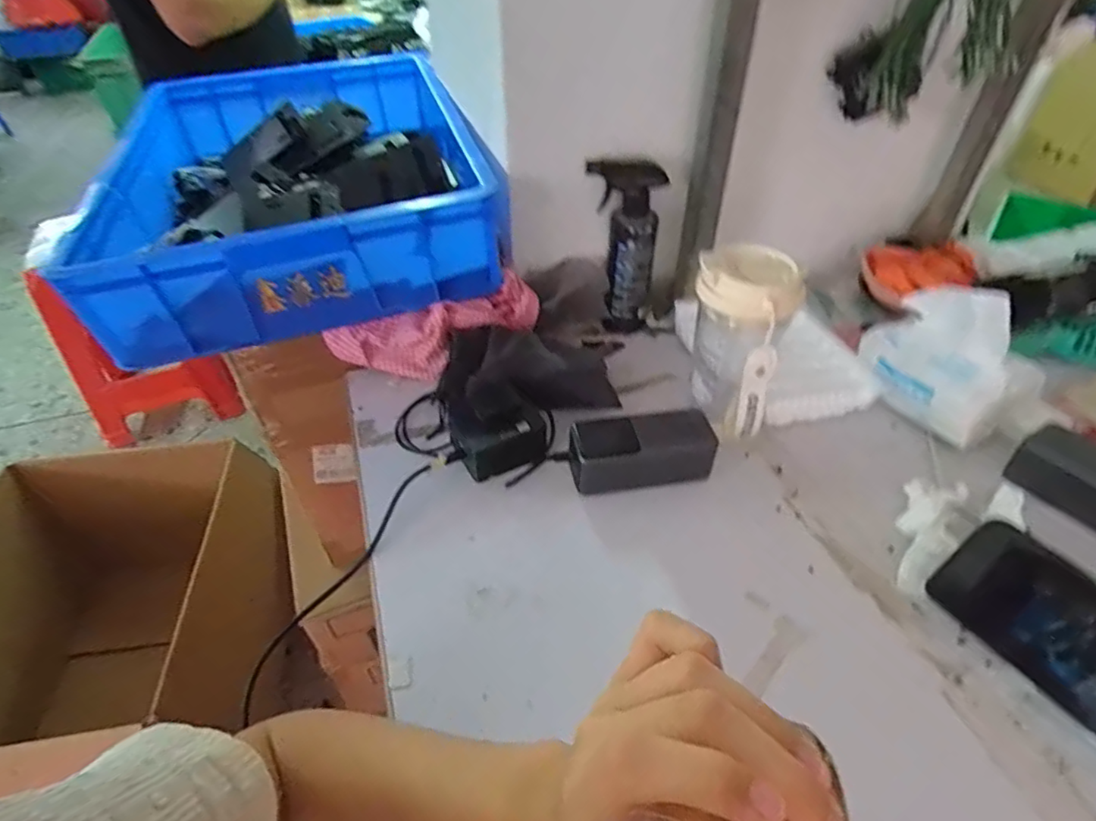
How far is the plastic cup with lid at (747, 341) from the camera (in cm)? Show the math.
Opposite edges: (752, 243), (744, 437)
Actual span ≈ 18.1 cm
Apparent span = sqrt((752 - 744)^2 + (437 - 243)^2) = 194 px
Focal length ≈ 600 px
Depth = focal length * actual span / apparent span = 600 * 18.1 / 194 = 56.0 cm
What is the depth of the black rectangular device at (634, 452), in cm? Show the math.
Opposite edges: (569, 460), (718, 442)
Actual span ≈ 14.2 cm
Apparent span = sqrt((718 - 569)^2 + (460 - 442)^2) = 150 px
Depth = focal length * actual span / apparent span = 600 * 14.2 / 150 = 56.8 cm
